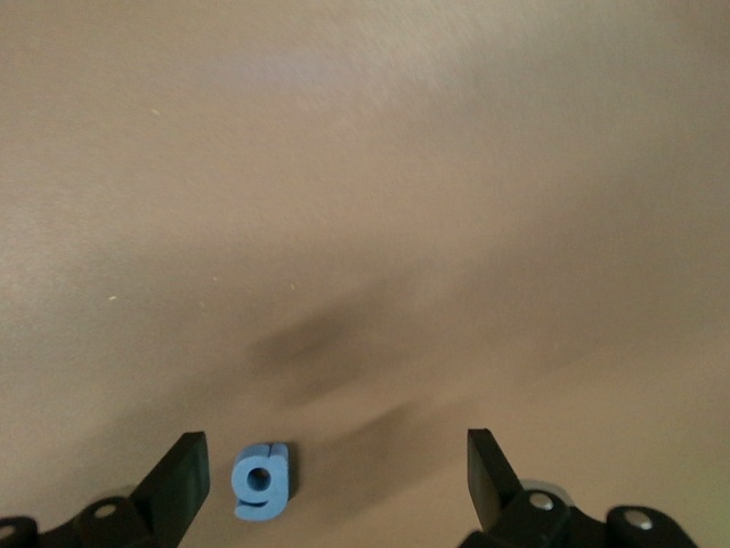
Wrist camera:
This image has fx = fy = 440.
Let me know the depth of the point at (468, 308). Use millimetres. That's 185mm.
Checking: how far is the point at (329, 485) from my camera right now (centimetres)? About 19.9cm.
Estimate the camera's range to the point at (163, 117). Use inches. Estimated at 6.1in.
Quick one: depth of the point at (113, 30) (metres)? Its depth is about 0.147m.
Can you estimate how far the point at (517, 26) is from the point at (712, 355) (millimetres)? Estimated: 173mm.
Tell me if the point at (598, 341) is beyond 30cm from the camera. nope
